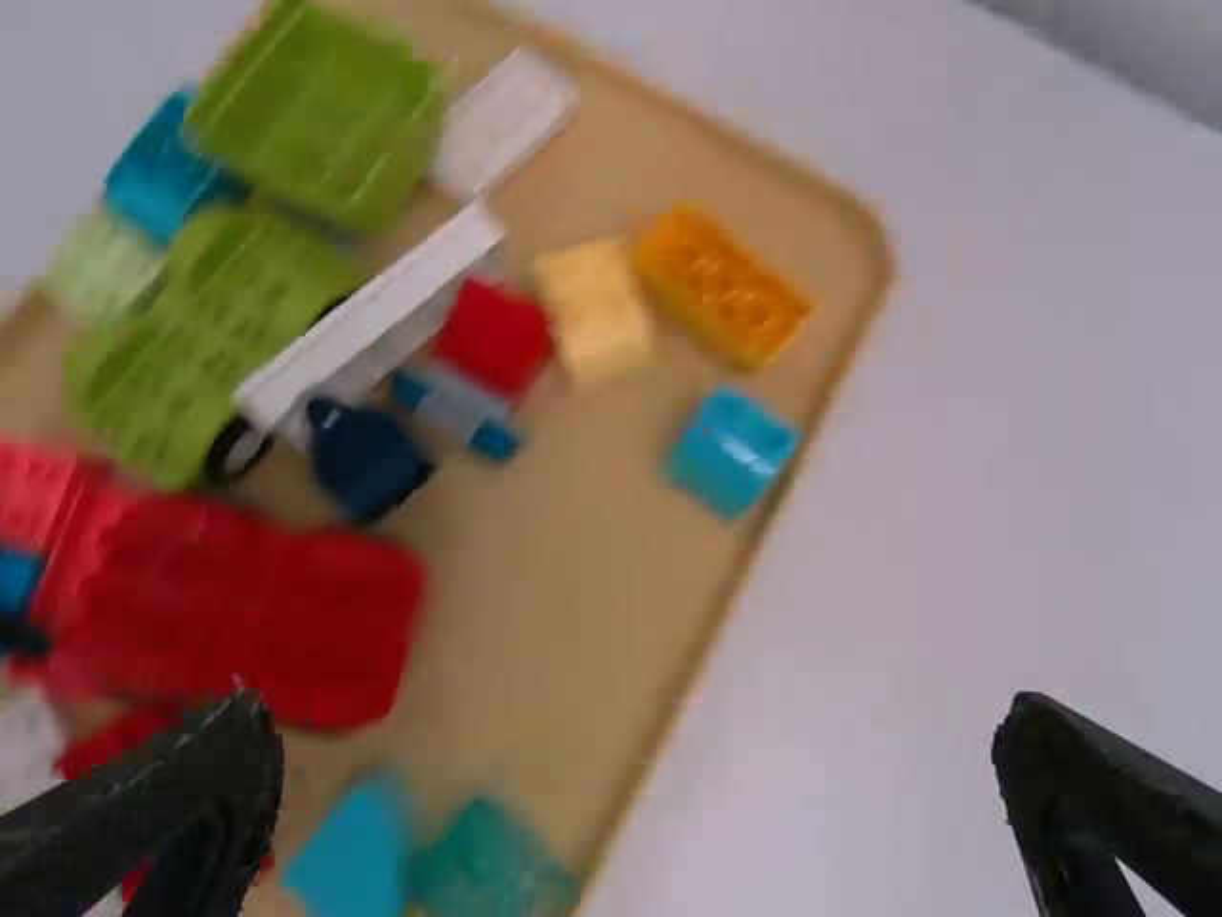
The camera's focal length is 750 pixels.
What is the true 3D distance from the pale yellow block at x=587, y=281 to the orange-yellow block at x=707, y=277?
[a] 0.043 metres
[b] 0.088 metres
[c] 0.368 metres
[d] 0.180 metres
[a] 0.043 metres
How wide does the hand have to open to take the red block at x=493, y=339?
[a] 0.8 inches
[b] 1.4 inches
[b] 1.4 inches
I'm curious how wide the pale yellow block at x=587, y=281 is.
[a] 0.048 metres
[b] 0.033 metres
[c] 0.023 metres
[b] 0.033 metres
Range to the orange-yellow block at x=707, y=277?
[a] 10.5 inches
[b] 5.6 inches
[a] 10.5 inches
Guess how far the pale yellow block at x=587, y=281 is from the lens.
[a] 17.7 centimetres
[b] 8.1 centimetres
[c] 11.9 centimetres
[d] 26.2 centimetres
[d] 26.2 centimetres
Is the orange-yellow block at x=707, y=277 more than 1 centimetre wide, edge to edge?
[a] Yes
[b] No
[a] Yes
